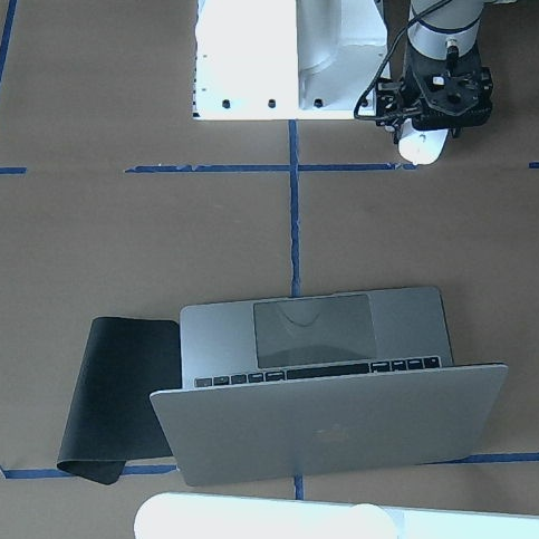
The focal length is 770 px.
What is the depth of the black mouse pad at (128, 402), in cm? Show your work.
Real size ≈ 19.8 cm
Opposite edges: (107, 486), (150, 317)
Size in the image = √((150 − 107)² + (486 − 317)²) = 174 px
Distance from the camera = focal length × real size ÷ size in the image = 770 × 19.8 ÷ 174 = 87.6 cm
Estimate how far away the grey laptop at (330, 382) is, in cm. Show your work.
Real size ≈ 21.6 cm
Opposite edges: (321, 293), (338, 472)
Size in the image = √((338 − 321)² + (472 − 293)²) = 180 px
Distance from the camera = focal length × real size ÷ size in the image = 770 × 21.6 ÷ 180 = 92.4 cm
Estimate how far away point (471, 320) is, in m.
0.919
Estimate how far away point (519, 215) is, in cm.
97.8
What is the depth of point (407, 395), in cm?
67.7
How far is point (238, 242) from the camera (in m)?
0.951
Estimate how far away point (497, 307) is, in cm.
92.6
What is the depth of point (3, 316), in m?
0.889
